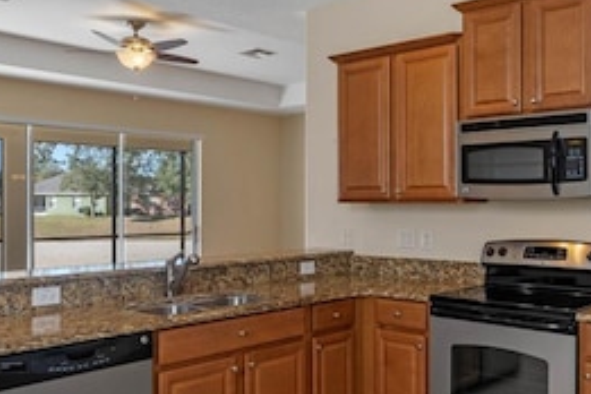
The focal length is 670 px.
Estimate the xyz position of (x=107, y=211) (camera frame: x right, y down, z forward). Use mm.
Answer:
(-2364, 193, 8673)

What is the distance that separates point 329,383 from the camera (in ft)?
11.6

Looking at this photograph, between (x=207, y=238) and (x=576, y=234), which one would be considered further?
(x=207, y=238)

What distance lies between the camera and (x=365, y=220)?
451 centimetres

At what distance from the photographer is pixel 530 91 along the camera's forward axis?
3.30 metres

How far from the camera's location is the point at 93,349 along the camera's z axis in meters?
2.58

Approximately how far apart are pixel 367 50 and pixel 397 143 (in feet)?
1.98

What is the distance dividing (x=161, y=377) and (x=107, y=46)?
15.4 ft

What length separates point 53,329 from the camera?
2631mm

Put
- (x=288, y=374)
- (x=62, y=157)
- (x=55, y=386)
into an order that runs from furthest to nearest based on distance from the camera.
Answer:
(x=62, y=157) → (x=288, y=374) → (x=55, y=386)

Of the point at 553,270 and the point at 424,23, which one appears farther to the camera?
the point at 424,23

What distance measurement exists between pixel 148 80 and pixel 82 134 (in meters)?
1.09

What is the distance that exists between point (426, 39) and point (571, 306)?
1.69 m

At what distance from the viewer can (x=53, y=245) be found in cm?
811

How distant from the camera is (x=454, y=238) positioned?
13.2 ft

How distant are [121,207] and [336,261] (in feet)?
16.4

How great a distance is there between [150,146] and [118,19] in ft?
10.9

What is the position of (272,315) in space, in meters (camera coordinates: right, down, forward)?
(-0.10, 0.58, 3.25)

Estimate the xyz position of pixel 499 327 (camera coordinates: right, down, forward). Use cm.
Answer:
(96, 61, 309)

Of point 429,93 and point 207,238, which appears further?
point 207,238

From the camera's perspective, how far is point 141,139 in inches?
352

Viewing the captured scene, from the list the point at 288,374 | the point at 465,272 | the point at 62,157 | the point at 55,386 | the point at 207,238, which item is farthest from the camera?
the point at 207,238

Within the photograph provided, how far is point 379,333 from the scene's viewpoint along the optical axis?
3.65 m
